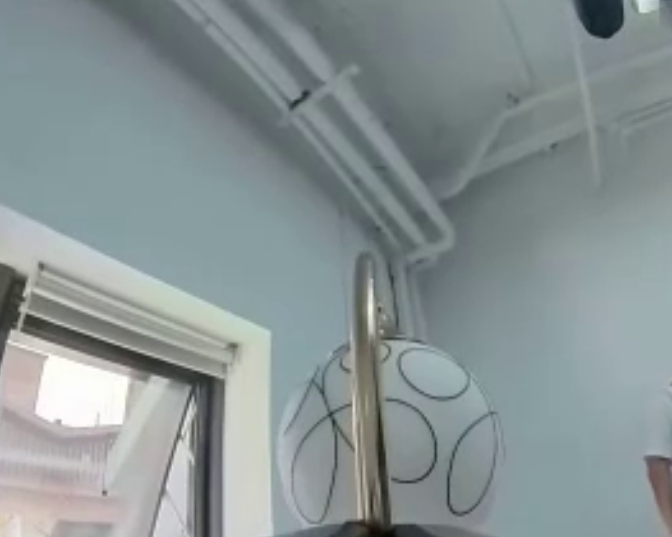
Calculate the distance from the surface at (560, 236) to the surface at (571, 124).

Around 0.64 meters

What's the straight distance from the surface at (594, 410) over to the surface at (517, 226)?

Around 1.16 meters

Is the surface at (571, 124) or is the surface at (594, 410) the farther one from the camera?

The surface at (571, 124)

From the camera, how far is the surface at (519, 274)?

Around 2.08 meters

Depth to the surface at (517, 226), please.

Around 2.21 meters

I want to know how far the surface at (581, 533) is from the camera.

Around 1.32 meters

